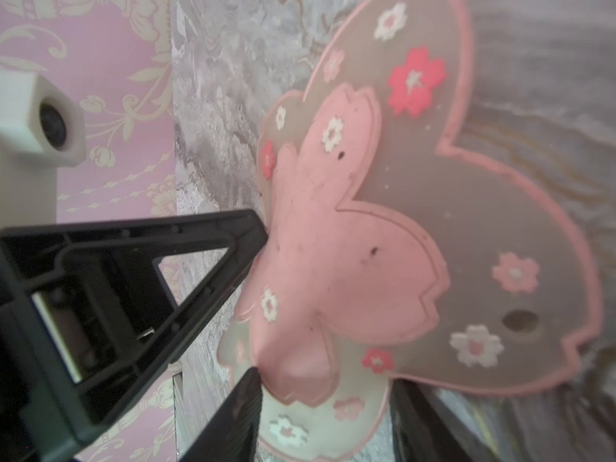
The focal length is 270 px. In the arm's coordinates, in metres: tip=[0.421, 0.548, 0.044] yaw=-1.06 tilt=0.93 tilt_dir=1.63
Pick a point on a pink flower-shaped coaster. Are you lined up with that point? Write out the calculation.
Pink flower-shaped coaster: at (425, 271)
Going straight down, the gripper lands at: (361, 358)
Offset right in the picture ≈ 0.031 m
Offset up in the picture ≈ 0.041 m
Picture right, in the arm's axes = (cos(yaw), sin(yaw)) = (cos(-1.06), sin(-1.06)) = (0.489, -0.872)
Picture up, in the arm's axes = (-sin(yaw), cos(yaw)) = (0.872, 0.489)
Move = offset right × picture right + offset up × picture up = 0.031 × (0.489, -0.872) + 0.041 × (0.872, 0.489) = (0.051, -0.007) m
Target = tip + move = (0.421, 0.548) + (0.051, -0.007) = (0.472, 0.541) m
Length of the move = √(0.051² + (-0.007)²) = 0.051 m
Lined up (within 0.02 m)? 0.051 ≥ 0.02, so no
